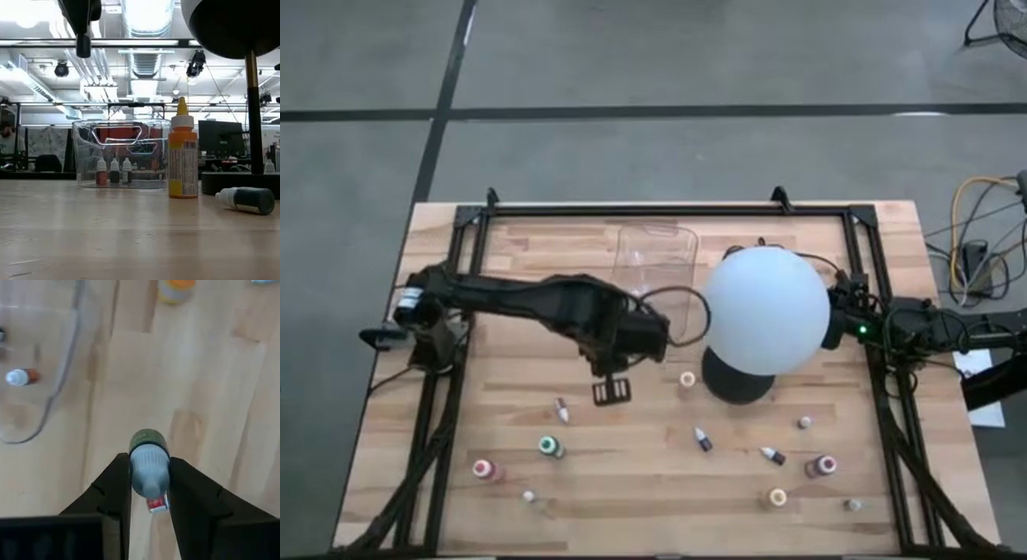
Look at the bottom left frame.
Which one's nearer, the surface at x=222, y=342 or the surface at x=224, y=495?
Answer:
the surface at x=224, y=495
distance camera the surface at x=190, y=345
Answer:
288 millimetres
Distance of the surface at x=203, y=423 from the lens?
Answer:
307 millimetres
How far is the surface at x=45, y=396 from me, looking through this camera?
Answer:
300 millimetres
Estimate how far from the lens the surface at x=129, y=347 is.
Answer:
288 millimetres
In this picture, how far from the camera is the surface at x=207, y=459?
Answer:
317 millimetres
